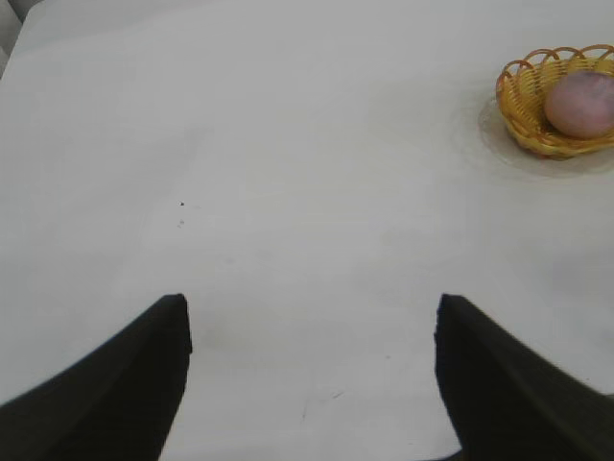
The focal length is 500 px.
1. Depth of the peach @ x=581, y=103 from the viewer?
About 42.9cm.
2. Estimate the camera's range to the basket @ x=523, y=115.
About 46.4cm.
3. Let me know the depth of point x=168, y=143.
About 48.5cm.
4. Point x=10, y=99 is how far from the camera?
About 53.2cm.
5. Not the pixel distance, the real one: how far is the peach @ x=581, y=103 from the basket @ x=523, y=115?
About 5.0cm.
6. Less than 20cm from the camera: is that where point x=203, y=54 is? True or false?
False.
